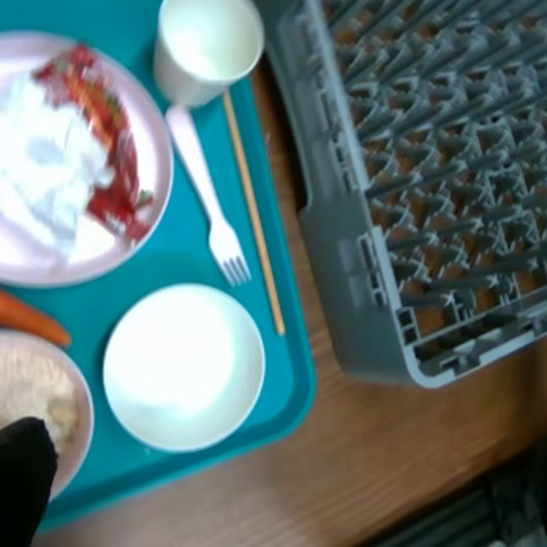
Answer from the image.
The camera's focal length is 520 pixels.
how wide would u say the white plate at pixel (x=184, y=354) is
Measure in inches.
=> Maybe 4.7 in.
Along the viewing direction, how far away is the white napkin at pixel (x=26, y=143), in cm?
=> Roughly 34.8 cm from the viewpoint.
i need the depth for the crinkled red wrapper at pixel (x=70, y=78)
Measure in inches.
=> Close to 13.9 in.
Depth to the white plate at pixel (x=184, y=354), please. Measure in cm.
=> Estimated at 42.1 cm.
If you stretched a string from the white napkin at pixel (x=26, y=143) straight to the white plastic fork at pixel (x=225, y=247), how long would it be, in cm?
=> roughly 16.8 cm
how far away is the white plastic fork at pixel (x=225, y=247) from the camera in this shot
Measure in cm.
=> That's 43.9 cm.
